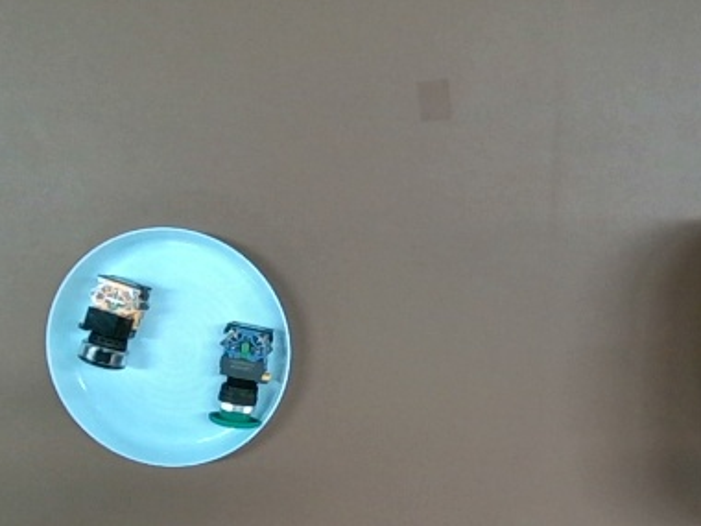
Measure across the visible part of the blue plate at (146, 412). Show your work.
Real size ≈ 18.5 cm
Edges: (167, 227), (167, 466)
Apparent size = 466 - 227 = 239 px
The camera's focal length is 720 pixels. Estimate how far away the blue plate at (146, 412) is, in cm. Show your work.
Depth = focal length × real size / apparent size = 720 × 18.5 / 239 = 55.7 cm
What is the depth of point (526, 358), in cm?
57.4
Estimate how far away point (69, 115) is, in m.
0.535
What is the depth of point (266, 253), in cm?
55.6
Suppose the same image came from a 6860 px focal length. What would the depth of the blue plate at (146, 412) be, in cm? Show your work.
Depth = focal length × real size / apparent size = 6860 × 18.5 / 239 = 531.0 cm
